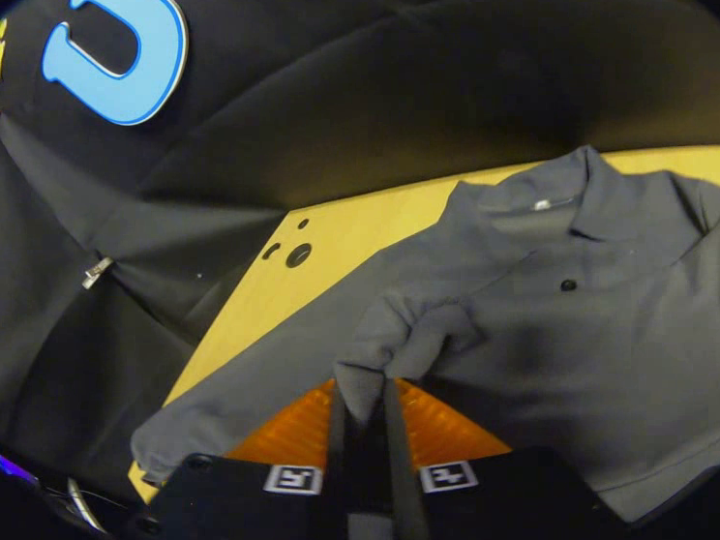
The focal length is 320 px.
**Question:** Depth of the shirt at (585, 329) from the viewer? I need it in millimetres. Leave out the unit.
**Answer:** 176

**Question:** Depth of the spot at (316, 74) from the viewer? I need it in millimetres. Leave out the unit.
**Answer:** 249

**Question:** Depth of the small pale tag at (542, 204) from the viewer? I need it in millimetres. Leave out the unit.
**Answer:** 282

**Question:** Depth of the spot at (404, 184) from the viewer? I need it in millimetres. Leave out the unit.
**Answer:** 452

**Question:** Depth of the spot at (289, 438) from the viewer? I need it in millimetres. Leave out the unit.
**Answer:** 85

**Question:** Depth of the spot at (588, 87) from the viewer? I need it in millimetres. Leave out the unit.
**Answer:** 181

